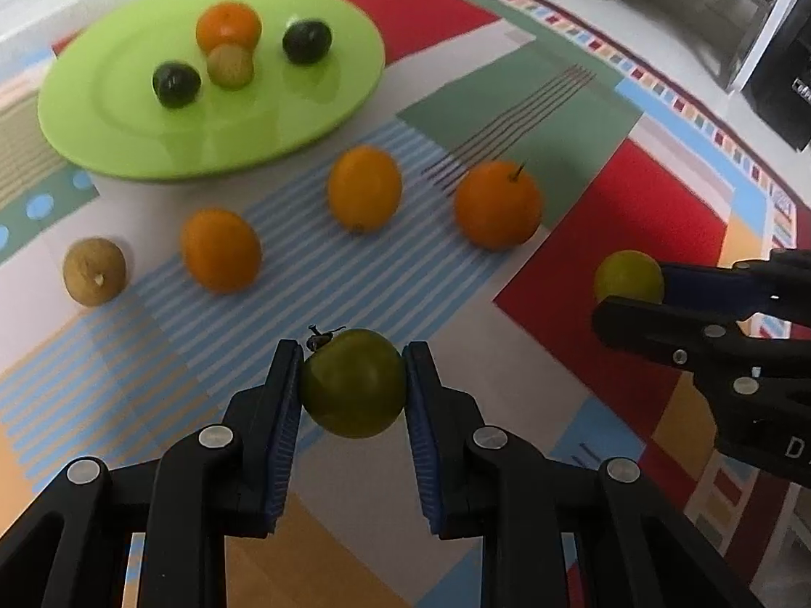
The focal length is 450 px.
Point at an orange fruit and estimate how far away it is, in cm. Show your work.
Pixel: (496, 198)
Edge pixels: (498, 161), (498, 250)
Size in pixels = 250 - 161 = 89 px
Physical size ≈ 3.8 cm
Depth = focal length * physical size / size in pixels = 450 * 3.8 / 89 = 19.2 cm
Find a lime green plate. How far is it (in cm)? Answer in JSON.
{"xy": [101, 113], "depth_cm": 22.1}
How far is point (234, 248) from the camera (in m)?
0.163
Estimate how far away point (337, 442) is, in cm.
14.7
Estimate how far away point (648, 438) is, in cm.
15.0
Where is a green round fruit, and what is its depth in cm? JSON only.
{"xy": [355, 375], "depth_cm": 10.3}
